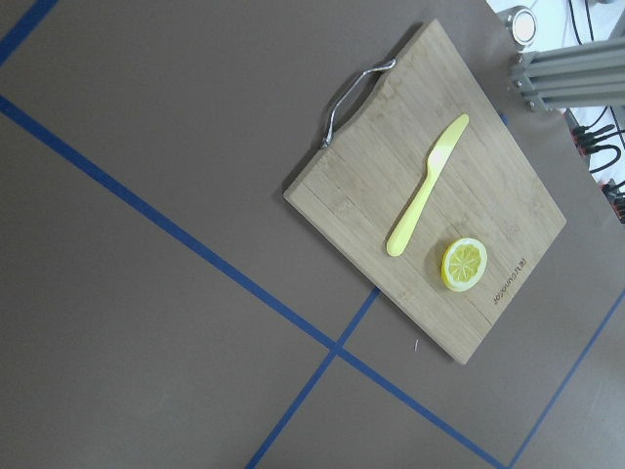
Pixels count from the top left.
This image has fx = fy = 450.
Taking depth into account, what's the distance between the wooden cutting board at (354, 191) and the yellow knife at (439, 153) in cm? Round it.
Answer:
11cm
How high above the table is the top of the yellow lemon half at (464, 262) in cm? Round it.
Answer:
3cm
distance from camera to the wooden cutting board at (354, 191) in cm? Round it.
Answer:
46cm
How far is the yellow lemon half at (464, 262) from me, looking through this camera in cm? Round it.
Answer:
52cm
